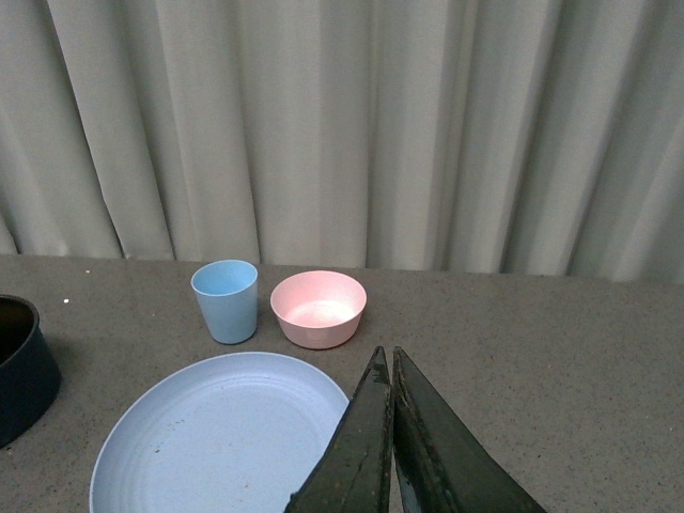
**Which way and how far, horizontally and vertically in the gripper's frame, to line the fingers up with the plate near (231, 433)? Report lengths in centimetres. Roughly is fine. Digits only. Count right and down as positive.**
[-12, 28]

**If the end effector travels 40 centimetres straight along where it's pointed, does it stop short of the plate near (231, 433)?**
No.

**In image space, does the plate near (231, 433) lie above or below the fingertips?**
Below.

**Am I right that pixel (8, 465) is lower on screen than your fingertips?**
Yes.

